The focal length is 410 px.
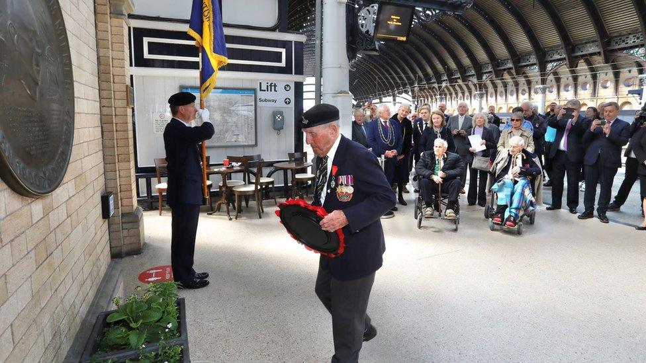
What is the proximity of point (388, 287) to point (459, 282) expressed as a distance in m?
0.68

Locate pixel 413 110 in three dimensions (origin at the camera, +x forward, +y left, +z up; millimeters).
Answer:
(28484, -6354, 4981)

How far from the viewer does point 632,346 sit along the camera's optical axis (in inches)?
106

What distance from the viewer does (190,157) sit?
329 cm

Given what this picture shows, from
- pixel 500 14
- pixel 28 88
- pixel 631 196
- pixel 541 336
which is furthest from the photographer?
pixel 500 14

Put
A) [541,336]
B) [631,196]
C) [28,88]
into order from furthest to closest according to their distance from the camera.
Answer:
1. [631,196]
2. [541,336]
3. [28,88]

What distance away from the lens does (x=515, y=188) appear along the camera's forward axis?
5.42m

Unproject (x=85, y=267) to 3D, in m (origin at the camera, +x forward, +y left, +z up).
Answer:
(2.48, 1.46, -0.53)

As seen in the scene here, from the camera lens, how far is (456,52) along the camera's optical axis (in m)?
23.2

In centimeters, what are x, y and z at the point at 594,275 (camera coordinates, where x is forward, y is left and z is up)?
(391, -262, -91)

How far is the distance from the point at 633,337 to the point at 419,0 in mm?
6084

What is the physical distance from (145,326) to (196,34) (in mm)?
2872

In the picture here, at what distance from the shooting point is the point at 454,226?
5695 mm

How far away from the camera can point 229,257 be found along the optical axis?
14.5 ft

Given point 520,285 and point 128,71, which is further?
point 128,71

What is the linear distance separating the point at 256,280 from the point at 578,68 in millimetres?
19280

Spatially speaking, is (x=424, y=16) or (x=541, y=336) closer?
(x=541, y=336)

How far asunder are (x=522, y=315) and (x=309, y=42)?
1946cm

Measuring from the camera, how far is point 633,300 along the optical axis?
3.37 m

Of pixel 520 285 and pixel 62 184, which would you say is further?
pixel 520 285

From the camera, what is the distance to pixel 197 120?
11.8ft

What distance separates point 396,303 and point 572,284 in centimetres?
172

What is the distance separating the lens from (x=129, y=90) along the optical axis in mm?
4312
